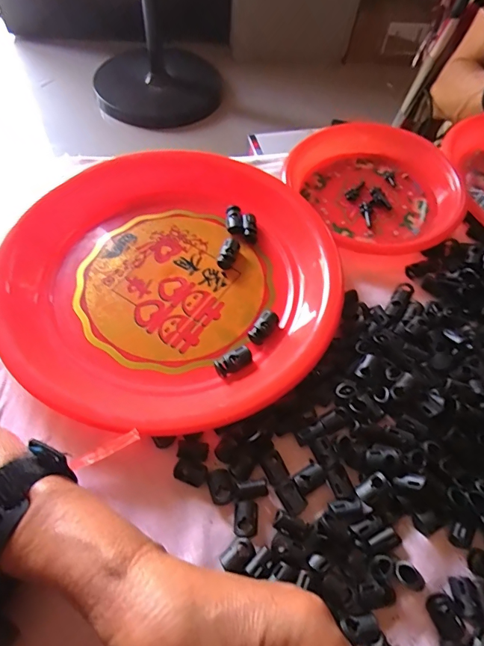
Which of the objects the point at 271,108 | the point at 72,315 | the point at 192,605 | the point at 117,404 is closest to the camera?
the point at 192,605

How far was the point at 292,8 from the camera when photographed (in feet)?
4.21

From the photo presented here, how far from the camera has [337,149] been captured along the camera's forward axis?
1.379 ft

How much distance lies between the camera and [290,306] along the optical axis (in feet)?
1.09

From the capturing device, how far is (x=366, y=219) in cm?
38.5

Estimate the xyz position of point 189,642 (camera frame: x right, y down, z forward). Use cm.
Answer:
(-2.0, 11.9, 15.5)

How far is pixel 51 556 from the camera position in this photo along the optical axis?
17.7cm

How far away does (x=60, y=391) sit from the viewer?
0.27 metres

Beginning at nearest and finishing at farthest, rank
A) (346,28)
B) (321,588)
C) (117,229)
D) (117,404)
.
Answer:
(321,588), (117,404), (117,229), (346,28)

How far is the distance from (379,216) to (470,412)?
195mm

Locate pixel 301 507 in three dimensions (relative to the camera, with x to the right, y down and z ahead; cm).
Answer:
(3.6, 11.2, 25.3)

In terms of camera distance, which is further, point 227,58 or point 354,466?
point 227,58

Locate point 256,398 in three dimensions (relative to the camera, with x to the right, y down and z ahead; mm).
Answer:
(9, 49, 270)

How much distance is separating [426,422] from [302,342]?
0.10 meters

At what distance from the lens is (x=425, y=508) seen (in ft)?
0.83

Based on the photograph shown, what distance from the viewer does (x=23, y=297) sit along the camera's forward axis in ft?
1.02

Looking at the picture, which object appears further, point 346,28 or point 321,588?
point 346,28

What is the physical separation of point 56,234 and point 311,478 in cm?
27.2

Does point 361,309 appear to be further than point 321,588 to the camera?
Yes

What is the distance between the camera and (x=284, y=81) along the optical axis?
4.644 feet

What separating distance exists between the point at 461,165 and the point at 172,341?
35.7 cm

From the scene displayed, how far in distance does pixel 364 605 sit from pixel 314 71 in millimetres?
1553

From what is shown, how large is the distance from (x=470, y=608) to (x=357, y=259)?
9.78 inches
